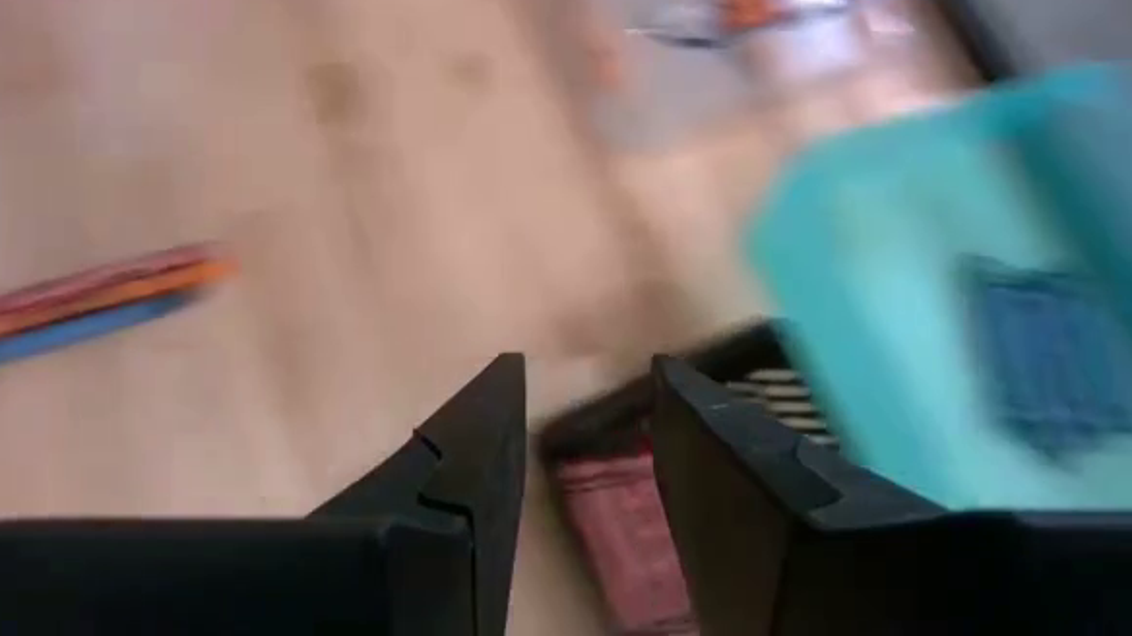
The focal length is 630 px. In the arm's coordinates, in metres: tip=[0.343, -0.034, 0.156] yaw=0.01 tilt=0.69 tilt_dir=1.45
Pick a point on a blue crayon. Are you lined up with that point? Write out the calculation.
Blue crayon: pixel (47, 338)
Where the gripper would land if lowered straight down: (521, 452)
Gap right in the picture ≈ -0.186 m
Gap up in the picture ≈ 0.038 m
Picture right, in the arm's axes = (cos(yaw), sin(yaw)) = (cos(0.01), sin(0.01)) = (1.000, 0.010)
Picture up, in the arm's axes = (-sin(yaw), cos(yaw)) = (-0.010, 1.000)
Move = gap right × picture right + gap up × picture up = -0.186 × (1.000, 0.010) + 0.038 × (-0.010, 1.000) = (-0.186, 0.036) m
Target = tip + move = (0.343, -0.034) + (-0.186, 0.036) = (0.157, 0.002) m
Distance to move = √((-0.186)² + 0.036²) = 0.189 m
Lined up (within 0.02 m)? 0.189 ≥ 0.02, so no
